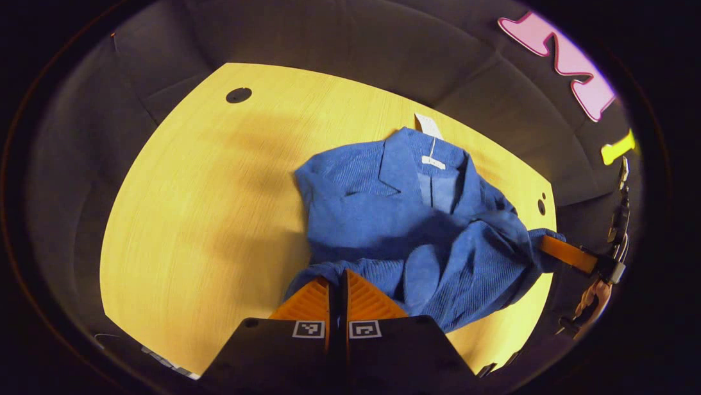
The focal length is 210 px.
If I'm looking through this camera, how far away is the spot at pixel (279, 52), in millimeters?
342
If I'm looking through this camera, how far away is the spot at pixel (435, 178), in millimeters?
353
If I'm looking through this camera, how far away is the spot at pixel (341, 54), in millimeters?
337
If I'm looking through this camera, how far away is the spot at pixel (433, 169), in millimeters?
355
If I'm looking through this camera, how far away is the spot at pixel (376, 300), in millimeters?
99
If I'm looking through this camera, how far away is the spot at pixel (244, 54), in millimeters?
348
